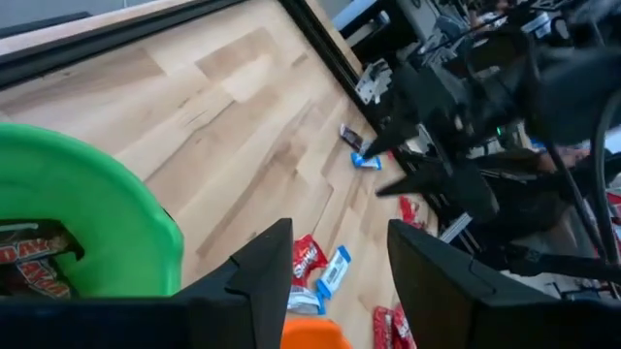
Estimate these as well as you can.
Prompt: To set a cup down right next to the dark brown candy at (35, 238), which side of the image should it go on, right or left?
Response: left

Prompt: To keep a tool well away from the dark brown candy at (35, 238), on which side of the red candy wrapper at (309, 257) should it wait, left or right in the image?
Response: right

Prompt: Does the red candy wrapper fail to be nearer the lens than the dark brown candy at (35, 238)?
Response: yes

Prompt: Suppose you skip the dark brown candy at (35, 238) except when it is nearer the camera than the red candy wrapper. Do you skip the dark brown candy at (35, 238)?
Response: no

